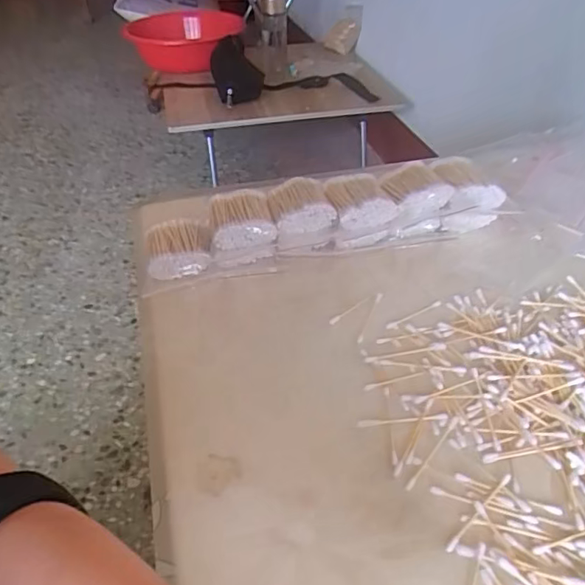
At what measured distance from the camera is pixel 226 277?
20.63 inches

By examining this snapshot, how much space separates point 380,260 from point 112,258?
0.88 metres

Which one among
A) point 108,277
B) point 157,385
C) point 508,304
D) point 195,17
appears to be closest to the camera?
point 157,385

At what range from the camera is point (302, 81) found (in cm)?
146.5

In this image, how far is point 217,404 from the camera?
425 mm

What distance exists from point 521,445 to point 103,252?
111.0cm

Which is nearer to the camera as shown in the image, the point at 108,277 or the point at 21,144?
the point at 108,277

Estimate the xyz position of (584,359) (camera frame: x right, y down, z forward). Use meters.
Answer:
(0.235, 0.054, 0.430)

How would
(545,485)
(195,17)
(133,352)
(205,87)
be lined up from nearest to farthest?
(545,485) → (133,352) → (205,87) → (195,17)

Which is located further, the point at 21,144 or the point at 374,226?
the point at 21,144

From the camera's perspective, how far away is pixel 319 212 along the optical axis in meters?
0.54

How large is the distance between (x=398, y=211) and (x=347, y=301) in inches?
4.52

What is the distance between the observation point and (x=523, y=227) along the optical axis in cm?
58.2

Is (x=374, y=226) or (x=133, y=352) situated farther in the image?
(x=133, y=352)

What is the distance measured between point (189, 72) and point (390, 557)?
1.49 metres

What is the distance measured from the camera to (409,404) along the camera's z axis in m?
0.41

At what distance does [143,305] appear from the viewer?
1.643ft

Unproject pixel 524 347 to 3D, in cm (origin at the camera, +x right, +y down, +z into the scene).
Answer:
(19.0, 4.5, 43.6)

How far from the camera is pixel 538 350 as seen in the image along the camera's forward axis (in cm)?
43.4

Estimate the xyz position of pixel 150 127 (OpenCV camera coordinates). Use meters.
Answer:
(-0.524, -0.605, 1.957)

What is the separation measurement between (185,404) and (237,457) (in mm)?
65

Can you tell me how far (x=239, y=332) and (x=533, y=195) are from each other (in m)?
0.38

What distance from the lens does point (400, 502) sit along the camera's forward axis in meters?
0.36
